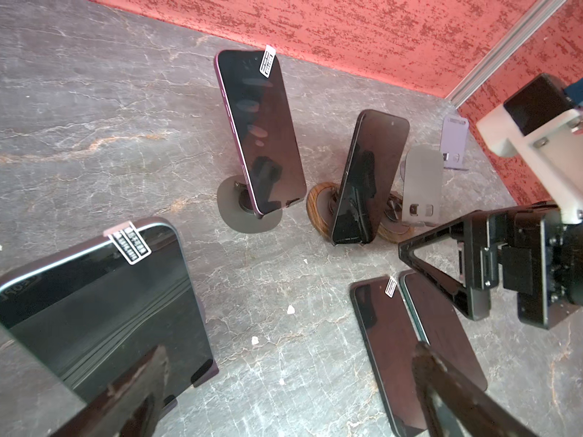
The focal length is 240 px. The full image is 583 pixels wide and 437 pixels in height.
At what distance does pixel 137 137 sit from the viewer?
302 millimetres

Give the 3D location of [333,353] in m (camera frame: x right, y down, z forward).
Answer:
(0.046, 0.137, 0.267)

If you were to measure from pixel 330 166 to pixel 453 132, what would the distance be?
0.699 feet

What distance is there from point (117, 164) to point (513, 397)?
56.1 cm

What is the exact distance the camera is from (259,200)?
0.246 m

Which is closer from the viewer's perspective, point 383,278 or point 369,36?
point 383,278

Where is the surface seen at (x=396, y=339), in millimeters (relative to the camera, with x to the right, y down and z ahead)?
(125, 134, 293)

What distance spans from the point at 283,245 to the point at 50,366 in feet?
0.723

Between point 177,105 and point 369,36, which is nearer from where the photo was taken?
point 177,105

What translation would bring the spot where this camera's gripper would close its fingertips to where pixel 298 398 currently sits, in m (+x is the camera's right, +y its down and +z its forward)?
(0.008, 0.111, 0.142)

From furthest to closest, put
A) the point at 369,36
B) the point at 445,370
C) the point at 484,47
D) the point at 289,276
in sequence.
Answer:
the point at 484,47 → the point at 369,36 → the point at 289,276 → the point at 445,370

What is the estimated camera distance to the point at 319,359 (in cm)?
25.9

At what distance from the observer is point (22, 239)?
21.7 cm

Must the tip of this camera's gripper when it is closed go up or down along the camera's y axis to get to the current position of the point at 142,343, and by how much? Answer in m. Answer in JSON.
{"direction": "down", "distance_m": 0.019}

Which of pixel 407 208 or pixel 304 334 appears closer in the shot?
pixel 304 334

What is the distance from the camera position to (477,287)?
6.20 inches

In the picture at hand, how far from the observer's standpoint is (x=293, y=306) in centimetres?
27.5

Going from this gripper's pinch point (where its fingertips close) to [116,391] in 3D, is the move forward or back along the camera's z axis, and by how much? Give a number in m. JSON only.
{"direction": "back", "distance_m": 0.023}

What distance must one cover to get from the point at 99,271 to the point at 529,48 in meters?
0.914

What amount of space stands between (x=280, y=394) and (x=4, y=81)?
1.431 feet

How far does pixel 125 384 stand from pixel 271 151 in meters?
0.211

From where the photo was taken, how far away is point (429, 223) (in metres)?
0.343

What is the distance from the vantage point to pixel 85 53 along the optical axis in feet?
1.090

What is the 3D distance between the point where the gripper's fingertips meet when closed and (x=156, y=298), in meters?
0.087

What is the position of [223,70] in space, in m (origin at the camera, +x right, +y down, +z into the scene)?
(-0.061, -0.123, 0.218)

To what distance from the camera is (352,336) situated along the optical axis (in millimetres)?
284

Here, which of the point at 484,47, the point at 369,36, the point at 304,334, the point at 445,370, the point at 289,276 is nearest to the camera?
the point at 445,370
